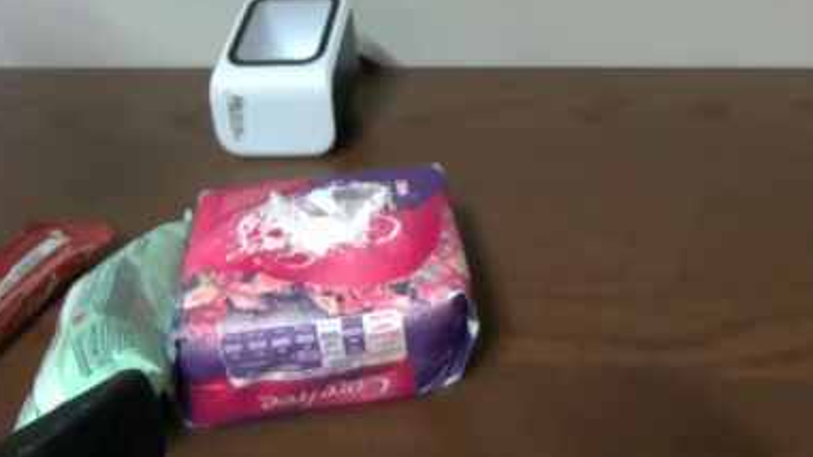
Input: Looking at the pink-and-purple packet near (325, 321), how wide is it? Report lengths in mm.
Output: 120
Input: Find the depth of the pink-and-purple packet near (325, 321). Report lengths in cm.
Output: 28.0
